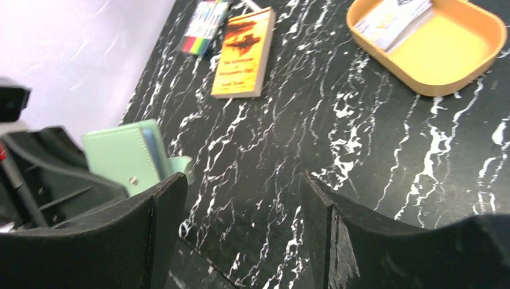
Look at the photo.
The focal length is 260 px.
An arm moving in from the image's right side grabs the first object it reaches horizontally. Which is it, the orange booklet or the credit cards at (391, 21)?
the credit cards
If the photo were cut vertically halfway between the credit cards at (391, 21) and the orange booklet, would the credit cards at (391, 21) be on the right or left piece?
right
